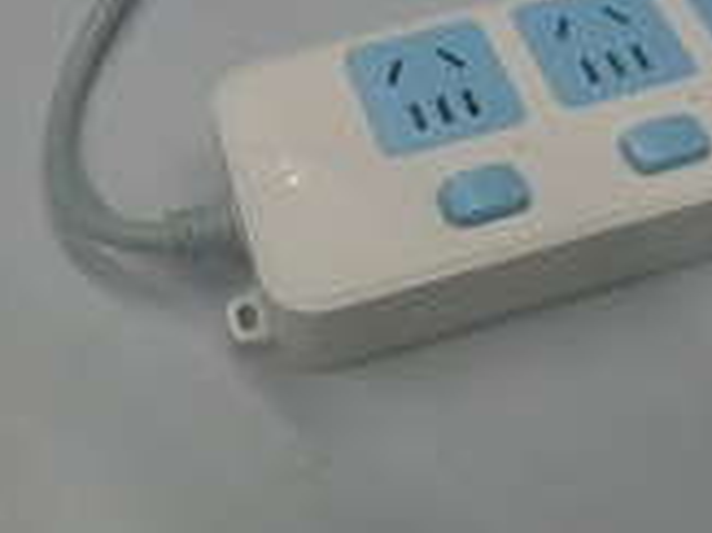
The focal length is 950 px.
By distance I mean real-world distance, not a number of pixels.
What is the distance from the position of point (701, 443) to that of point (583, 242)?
1.94 inches

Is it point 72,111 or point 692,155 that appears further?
point 72,111

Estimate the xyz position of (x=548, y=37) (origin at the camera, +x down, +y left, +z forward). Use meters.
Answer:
(-0.055, -0.046, 0.225)

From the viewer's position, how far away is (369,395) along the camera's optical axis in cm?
21.1

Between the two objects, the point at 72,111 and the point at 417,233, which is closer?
the point at 417,233

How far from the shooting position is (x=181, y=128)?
0.833 feet

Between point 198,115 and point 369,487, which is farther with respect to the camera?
point 198,115

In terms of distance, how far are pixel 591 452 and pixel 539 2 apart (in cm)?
10.8

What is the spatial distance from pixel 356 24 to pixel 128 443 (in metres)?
0.135

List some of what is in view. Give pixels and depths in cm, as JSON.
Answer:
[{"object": "power strip", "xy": [604, 229], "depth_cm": 19.8}]

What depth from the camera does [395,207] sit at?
20.2 centimetres

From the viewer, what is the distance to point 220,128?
21.7 cm

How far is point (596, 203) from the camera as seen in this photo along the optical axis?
201mm

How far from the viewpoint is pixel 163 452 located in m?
0.206

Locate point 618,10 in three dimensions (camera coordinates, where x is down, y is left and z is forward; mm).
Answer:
(-62, -64, 229)

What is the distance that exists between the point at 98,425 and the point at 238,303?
0.041 m

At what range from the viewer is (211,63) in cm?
26.5

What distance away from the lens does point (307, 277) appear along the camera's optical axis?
0.195 metres
